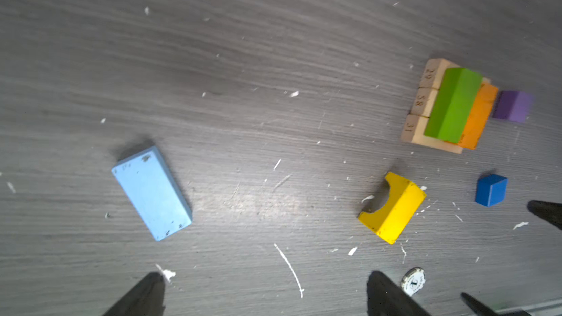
gripper close to the green brick at pixel <461, 82>: should it move right or left to line up?

right

moving the gripper right: does that increase its distance from the purple cube at pixel <515, 101>? Yes or no?

no

Should the gripper move down or up in the image if it needs to back off from the purple cube at pixel <515, 101>?

down

